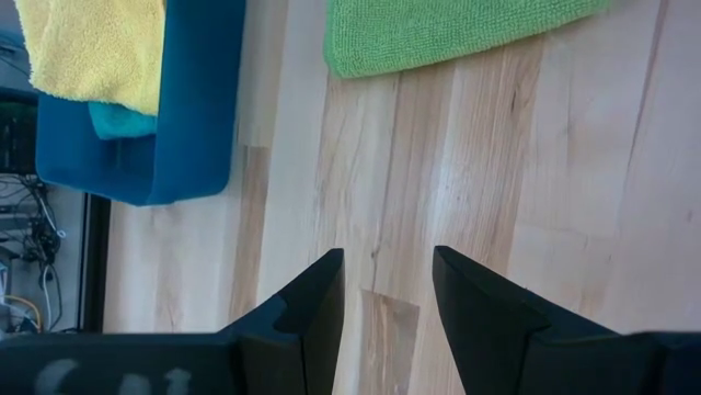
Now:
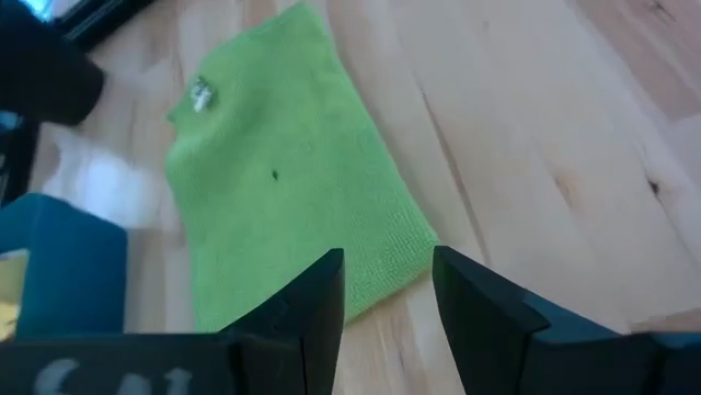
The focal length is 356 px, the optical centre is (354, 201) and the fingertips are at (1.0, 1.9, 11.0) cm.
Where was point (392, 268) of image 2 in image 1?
[552, 5]
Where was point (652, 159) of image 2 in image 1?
out of view
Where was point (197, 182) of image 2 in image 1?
out of view
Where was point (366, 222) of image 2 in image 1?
out of view
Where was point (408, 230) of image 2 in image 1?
out of view
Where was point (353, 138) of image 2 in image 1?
out of view
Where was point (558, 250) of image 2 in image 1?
out of view
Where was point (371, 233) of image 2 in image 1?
out of view
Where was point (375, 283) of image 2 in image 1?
[529, 15]
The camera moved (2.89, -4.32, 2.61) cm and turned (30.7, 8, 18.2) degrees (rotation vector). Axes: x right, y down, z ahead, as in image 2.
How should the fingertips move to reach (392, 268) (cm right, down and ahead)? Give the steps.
Same point in image 1: (552, 5)
Lens distortion: small
With the camera's turn undone = (552, 5) rotated by (-30.7, -8, -18.2) degrees = (438, 181)
Shift in y = 181 - 268 = -87 px
Pixels from centre = 181 - 201 = -20 px
Depth = (focal length × move down - pixels from centre × move ahead) / shift = (356 × (-4.32) - (-20) × 2.61) / (-87) = (-1537.92 - (-52.2)) / (-87) = -1485.72 / (-87) = 17.1 cm
Right of the camera = (x - centre x) × depth / focal length = (392 - 354) × 17.1 / 356 = 1.8 cm
Down from the camera = (y - centre y) × depth / focal length = (268 - 201) × 17.1 / 356 = 3.2 cm
From the fingertips = (right, down, depth) - fingertips = (1.8, 3.2, 17.1) - (1.0, 1.9, 11.0) = (0.8, 1.3, 6.1) cm
Between the fingers? no
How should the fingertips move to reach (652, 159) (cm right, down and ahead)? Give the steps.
Same point in image 1: out of view, so can't triangulate
Depth ≈ 15.4 cm
Right of the camera ≈ 13.1 cm
Down from the camera ≈ -1.8 cm
From the fingertips = (right, down, depth) - fingertips = (13.1, -1.8, 15.4) - (1.0, 1.9, 11.0) = (12.1, -3.7, 4.4) cm
Between the fingers? no
